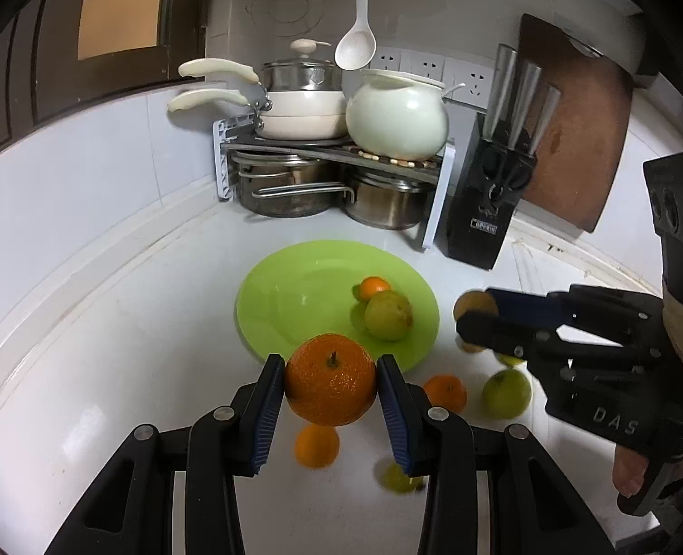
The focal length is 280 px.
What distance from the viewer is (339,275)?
35.4 cm

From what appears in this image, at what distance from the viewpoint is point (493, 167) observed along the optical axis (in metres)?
0.312

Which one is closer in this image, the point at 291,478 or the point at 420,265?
the point at 291,478

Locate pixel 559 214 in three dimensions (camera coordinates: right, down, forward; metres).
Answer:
(0.447, -0.135, 0.430)

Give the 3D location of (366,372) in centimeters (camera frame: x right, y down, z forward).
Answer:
(1.0, 3.8, 10.8)

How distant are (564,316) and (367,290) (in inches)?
8.23

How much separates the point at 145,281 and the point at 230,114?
14.14 inches

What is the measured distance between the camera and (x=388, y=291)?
266 millimetres

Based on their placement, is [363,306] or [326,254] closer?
[363,306]

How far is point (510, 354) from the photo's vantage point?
0.354 ft

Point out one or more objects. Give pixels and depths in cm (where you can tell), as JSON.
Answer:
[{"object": "small orange", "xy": [374, 286]}, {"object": "cutting board", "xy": [578, 136]}, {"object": "countertop", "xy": [106, 345], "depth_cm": 22.6}, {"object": "knife block", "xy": [488, 209], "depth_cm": 36.4}, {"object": "apple", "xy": [388, 316], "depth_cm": 25.0}, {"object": "plate", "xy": [288, 295], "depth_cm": 31.6}]

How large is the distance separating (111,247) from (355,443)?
408 mm

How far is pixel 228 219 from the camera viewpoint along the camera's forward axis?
461 mm

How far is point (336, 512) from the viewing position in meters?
0.149

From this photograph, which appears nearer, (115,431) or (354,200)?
(115,431)

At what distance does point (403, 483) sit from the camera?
16.9 cm

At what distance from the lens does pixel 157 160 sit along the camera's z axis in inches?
13.79

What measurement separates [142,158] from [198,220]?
162 millimetres
